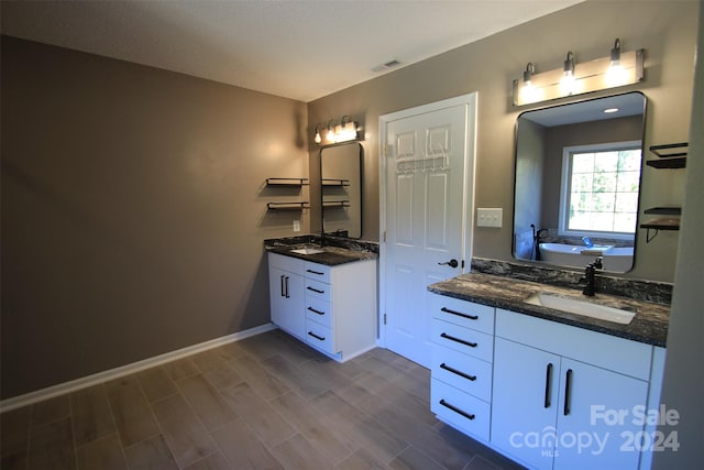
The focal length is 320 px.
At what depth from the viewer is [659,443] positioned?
0.94 metres

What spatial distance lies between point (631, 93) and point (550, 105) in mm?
380

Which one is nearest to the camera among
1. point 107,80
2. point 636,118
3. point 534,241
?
point 636,118

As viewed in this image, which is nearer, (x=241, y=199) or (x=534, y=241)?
(x=534, y=241)

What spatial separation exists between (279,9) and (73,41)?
1.55 m

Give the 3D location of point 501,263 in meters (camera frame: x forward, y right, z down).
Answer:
(2.23, 1.03, 0.20)

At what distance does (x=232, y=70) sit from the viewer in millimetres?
2789

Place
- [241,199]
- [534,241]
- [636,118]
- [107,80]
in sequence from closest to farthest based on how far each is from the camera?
[636,118] < [534,241] < [107,80] < [241,199]

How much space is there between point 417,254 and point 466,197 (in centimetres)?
64

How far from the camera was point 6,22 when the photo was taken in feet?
6.51

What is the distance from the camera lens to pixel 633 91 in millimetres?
1659

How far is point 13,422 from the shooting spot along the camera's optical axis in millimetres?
2143

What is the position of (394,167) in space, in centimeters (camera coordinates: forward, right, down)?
(284, 37, -59)

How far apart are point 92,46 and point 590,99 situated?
3.28 meters

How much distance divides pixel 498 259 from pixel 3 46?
3609 millimetres

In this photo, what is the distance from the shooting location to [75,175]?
2.41 metres

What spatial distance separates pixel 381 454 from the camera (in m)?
1.84

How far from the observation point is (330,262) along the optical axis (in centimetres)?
273

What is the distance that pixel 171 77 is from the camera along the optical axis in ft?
9.16

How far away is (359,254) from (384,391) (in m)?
1.20

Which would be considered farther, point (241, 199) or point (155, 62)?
point (241, 199)

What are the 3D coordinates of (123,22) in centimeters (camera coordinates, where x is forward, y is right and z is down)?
(201, -142, -132)

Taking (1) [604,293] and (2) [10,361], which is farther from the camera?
(2) [10,361]
